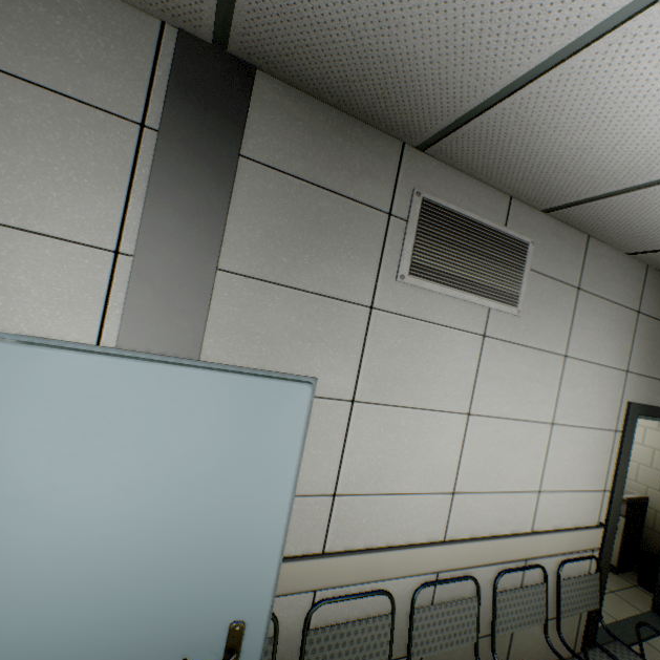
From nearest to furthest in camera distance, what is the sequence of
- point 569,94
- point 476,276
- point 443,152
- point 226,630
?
point 569,94 → point 226,630 → point 443,152 → point 476,276

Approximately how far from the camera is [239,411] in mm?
1287

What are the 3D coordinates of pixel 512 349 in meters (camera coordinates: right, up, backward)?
(1.17, -0.13, -2.16)

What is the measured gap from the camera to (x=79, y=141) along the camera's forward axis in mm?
1193

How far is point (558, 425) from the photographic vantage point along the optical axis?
94.7 inches

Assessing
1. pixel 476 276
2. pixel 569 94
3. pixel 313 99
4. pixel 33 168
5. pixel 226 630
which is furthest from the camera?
pixel 476 276

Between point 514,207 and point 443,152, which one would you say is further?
point 514,207

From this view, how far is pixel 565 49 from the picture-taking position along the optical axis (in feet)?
3.53

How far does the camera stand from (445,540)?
2.00m

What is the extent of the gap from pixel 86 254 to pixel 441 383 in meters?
1.79

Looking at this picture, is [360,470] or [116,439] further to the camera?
[360,470]

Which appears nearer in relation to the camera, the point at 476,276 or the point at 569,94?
the point at 569,94

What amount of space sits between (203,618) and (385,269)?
5.52ft

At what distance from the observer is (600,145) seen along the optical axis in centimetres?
145

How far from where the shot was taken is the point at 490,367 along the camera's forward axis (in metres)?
2.09

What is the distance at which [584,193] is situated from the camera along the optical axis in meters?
1.85

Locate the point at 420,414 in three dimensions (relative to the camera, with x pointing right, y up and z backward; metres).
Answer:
(0.51, -0.48, -1.89)

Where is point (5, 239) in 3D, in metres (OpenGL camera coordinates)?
(-1.09, 0.30, -1.13)

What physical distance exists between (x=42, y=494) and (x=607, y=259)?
11.4 feet

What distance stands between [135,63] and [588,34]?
151 centimetres

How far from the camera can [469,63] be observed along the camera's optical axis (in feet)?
3.87

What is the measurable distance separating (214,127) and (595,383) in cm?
301

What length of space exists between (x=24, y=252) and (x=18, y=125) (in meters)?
0.42
